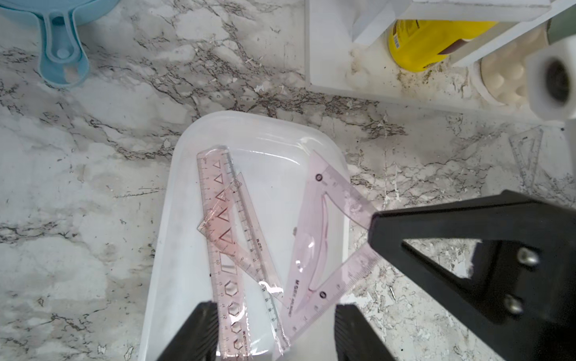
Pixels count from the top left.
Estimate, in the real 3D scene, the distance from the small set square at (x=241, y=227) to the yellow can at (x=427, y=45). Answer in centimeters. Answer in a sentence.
The distance is about 28.9 centimetres.

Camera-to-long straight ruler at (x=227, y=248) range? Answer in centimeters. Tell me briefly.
Approximately 27.7 centimetres.

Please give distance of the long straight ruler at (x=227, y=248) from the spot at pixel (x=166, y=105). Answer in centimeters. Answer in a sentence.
It comes to 15.8 centimetres.

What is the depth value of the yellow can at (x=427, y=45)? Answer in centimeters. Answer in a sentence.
It's 31.3 centimetres away.

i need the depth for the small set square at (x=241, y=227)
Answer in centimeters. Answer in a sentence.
The small set square at (x=241, y=227) sits about 28.4 centimetres away.

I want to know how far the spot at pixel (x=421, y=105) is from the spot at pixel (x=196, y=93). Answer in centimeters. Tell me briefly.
Somewhere around 30.2 centimetres.

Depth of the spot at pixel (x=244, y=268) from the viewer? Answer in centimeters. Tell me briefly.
Somewhere near 28.2 centimetres.

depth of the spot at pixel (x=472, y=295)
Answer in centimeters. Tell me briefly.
Estimated at 12.3 centimetres.

